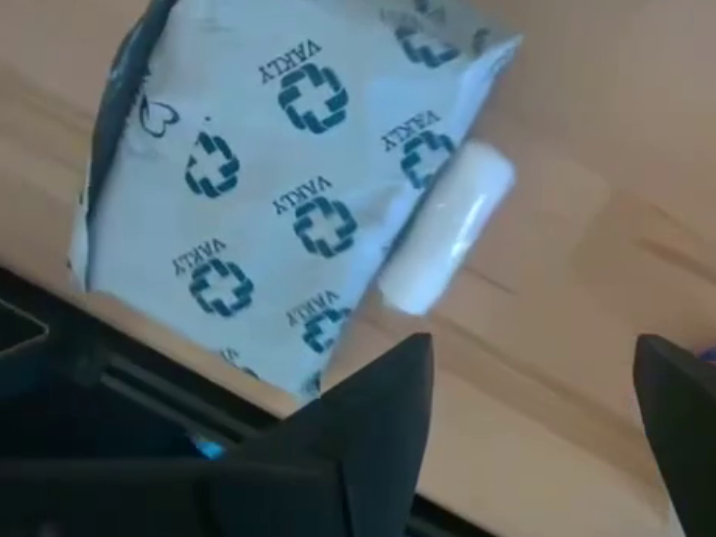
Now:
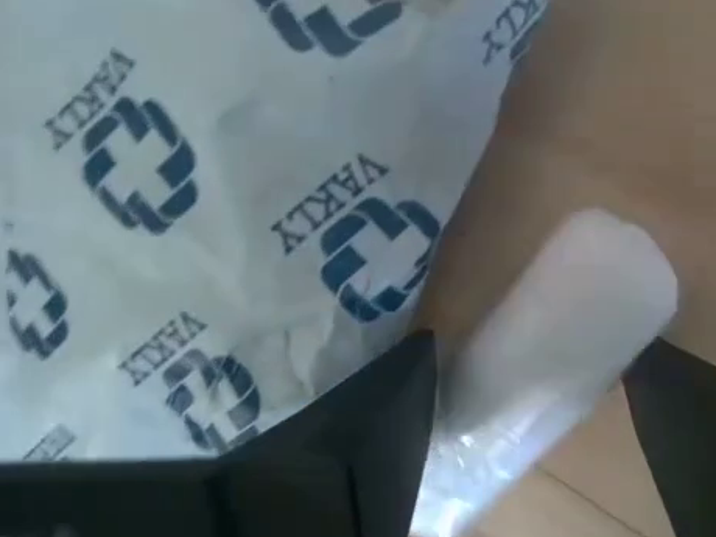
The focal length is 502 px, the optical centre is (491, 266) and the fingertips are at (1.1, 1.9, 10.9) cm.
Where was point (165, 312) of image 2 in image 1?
[309, 175]
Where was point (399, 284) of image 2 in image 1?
[433, 172]
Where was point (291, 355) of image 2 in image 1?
[380, 204]
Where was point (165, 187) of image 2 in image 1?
[327, 111]
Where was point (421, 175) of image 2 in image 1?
[452, 123]
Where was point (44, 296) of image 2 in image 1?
[223, 161]
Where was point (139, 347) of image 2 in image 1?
[286, 193]
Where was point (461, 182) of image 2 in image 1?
[461, 129]
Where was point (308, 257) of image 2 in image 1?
[396, 154]
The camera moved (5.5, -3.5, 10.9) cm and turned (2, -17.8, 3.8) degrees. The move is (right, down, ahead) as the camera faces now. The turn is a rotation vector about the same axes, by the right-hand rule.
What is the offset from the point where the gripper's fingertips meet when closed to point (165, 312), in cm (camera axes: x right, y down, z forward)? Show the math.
Match in image 1: (309, 175)
Lens distortion: small
Without the rotation = (309, 175) rotated by (-2, 17.8, -3.8) degrees = (468, 204)
Shift in x = 468 - 165 = 303 px
Pixels from centre = 468 - 491 = -23 px
Depth = (focal length · move right - pixels from centre · move ahead) / shift = (502 · 5.5 - (-23) · 10.9) / 303 = (2761 - (-250.7)) / 303 = 3011.7 / 303 = 9.9 cm
Right of the camera = (x - centre x) · depth / focal length = (165 - 491) · 9.9 / 502 = -6.4 cm
Down from the camera = (y - centre y) · depth / focal length = (312 - 266) · 9.9 / 502 = 0.9 cm
From the fingertips = (right, down, depth) - fingertips = (-6.4, 0.9, 9.9) - (1.1, 1.9, 10.9) = (-7.5, -1.0, -1.0) cm
Would the fingertips close on that exact spot? no
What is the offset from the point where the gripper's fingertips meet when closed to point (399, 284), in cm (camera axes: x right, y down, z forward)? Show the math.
Match in image 1: (433, 172)
Lens distortion: small
Without the rotation = (433, 172) rotated by (-2, 17.8, -3.8) degrees = (585, 188)
Shift in x = 585 - 399 = 186 px
Pixels from centre = 585 - 491 = 94 px
Depth = (focal length · move right - pixels from centre · move ahead) / shift = (502 · 5.5 - 94 · 10.9) / 186 = (2761 - 1024.6) / 186 = 1736.4 / 186 = 9.3 cm
Right of the camera = (x - centre x) · depth / focal length = (399 - 491) · 9.3 / 502 = -1.7 cm
Down from the camera = (y - centre y) · depth / focal length = (284 - 266) · 9.3 / 502 = 0.3 cm
From the fingertips = (right, down, depth) - fingertips = (-1.7, 0.3, 9.3) - (1.1, 1.9, 10.9) = (-2.8, -1.6, -1.6) cm
Would the fingertips close on that exact spot? no
